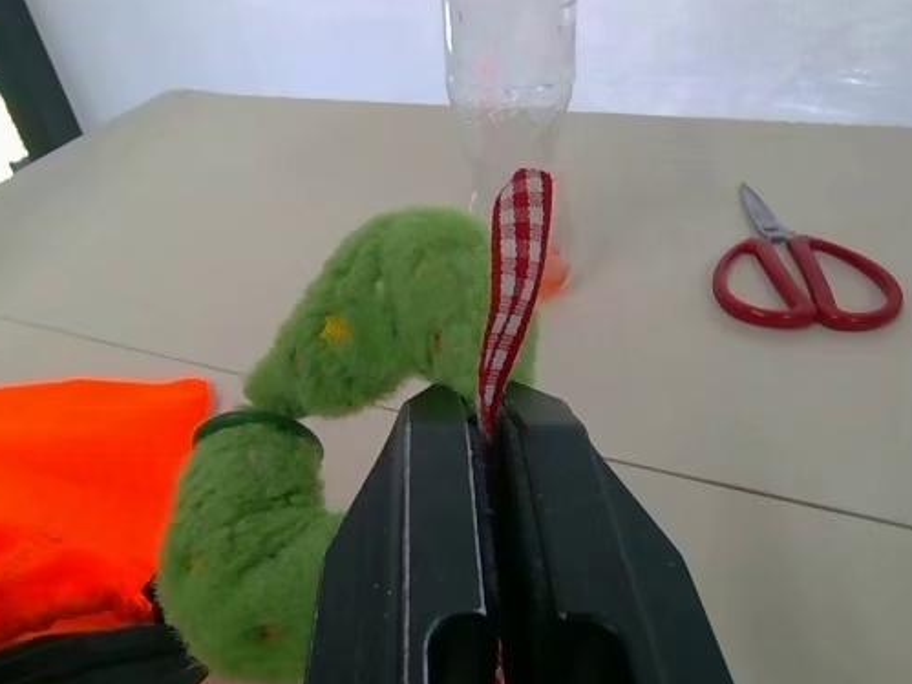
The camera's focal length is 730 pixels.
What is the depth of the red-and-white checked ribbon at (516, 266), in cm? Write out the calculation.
Actual size: about 3.2 cm
Endpoints: (507, 382), (525, 169)
Apparent size = sqrt((525 - 507)^2 + (382 - 169)^2) = 214 px
Distance from the camera = focal length * actual size / apparent size = 730 * 3.2 / 214 = 10.9 cm
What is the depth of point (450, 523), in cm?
6.5
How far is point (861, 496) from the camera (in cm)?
27.7
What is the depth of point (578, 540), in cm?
6.4
